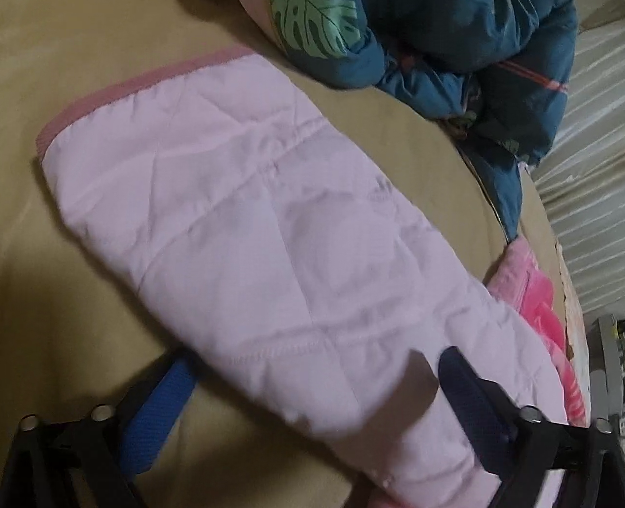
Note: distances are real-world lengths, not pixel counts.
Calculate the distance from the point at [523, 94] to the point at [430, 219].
about 26.6cm
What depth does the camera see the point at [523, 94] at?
about 28.7cm
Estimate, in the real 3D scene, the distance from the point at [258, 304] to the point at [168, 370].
about 3.8cm
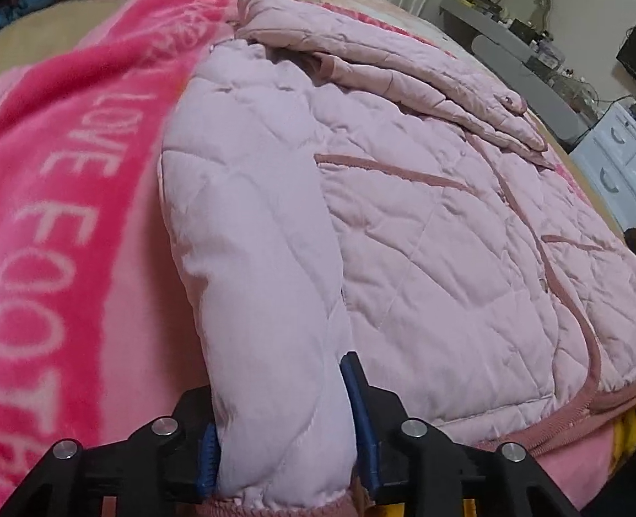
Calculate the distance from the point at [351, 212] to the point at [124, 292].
about 11.6cm
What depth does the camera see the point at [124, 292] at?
about 12.9cm
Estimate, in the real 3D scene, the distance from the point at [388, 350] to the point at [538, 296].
about 14.8cm
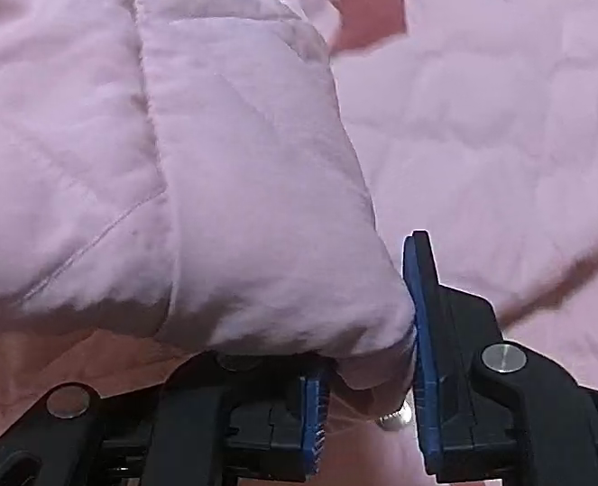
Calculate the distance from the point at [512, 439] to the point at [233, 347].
about 4.4cm
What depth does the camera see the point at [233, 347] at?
about 8.6cm
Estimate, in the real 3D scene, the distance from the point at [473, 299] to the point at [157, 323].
about 5.5cm
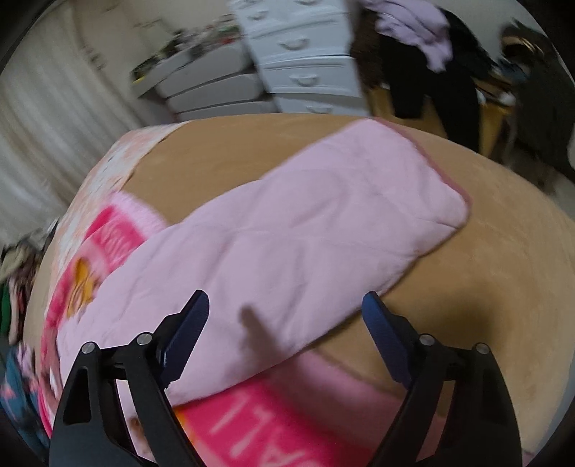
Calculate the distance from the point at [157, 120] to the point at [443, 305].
about 277.3cm
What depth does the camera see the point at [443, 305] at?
about 11.1cm
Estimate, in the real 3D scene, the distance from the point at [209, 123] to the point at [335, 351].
about 43.9cm
